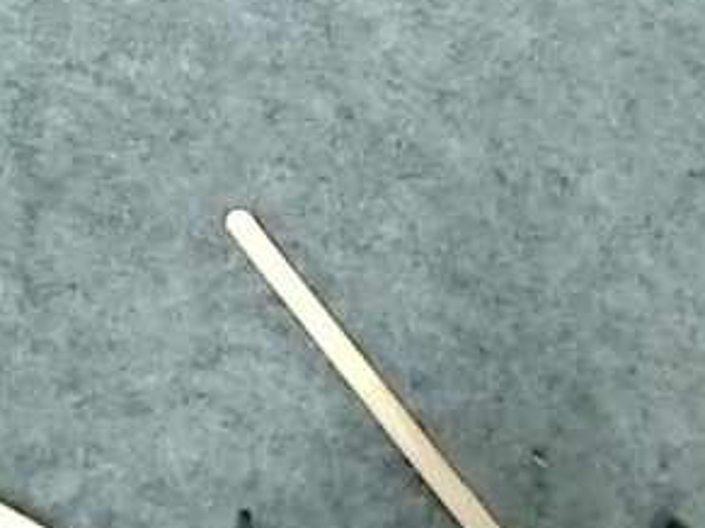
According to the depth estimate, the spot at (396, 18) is 295 mm from the camera.
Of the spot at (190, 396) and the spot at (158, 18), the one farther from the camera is the spot at (158, 18).
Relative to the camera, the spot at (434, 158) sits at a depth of 280 mm.
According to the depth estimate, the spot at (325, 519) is 232 mm from the camera.
